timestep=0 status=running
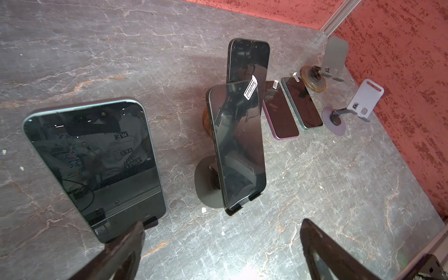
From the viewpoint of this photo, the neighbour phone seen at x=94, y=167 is 12.9 centimeters away.
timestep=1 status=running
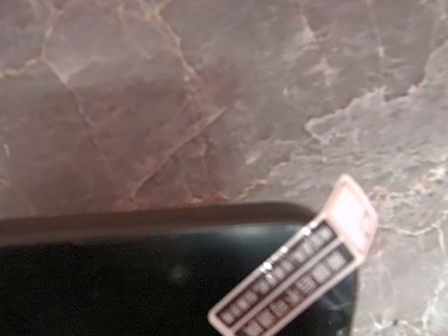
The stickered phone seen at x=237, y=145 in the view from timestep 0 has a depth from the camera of 19.2 centimeters.
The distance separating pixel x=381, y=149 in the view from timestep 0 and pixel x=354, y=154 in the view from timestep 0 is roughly 12.9 centimeters.
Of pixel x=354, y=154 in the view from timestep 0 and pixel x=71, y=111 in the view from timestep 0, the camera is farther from pixel x=354, y=154 in the view from timestep 0.
